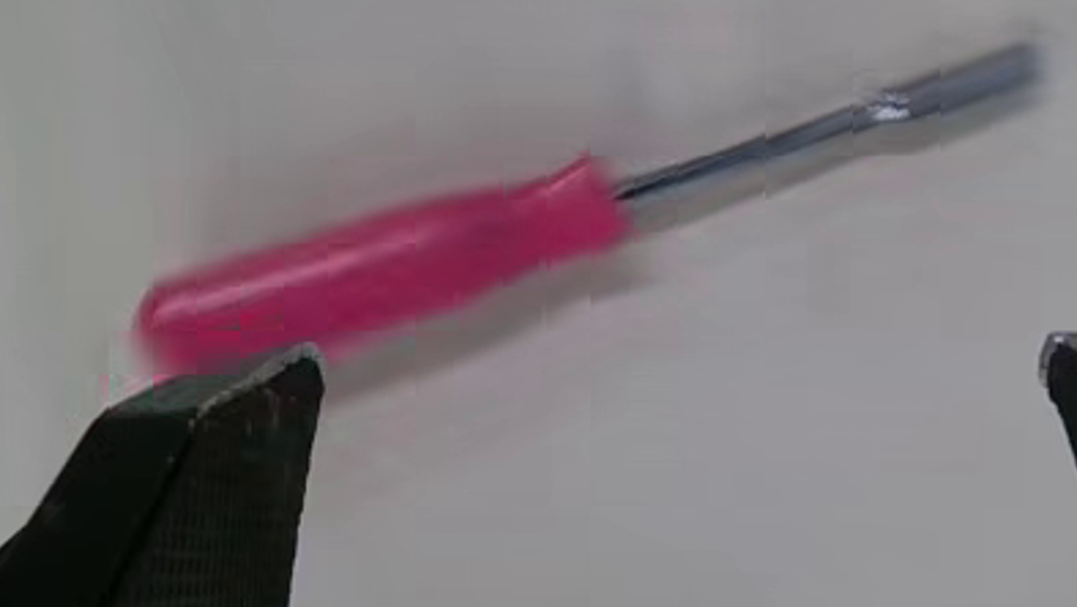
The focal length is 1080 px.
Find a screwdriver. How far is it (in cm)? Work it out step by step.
Pixel: (539, 231)
Opposite edges: (141, 343), (1040, 75)
Apparent size = √((1040 − 141)² + (343 − 75)²) = 938 px
True size ≈ 16.6 cm
Distance = focal length × true size ÷ apparent size = 1080 × 16.6 ÷ 938 = 19.1 cm
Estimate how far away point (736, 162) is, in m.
0.192
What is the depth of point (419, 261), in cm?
18.0
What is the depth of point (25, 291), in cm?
17.7
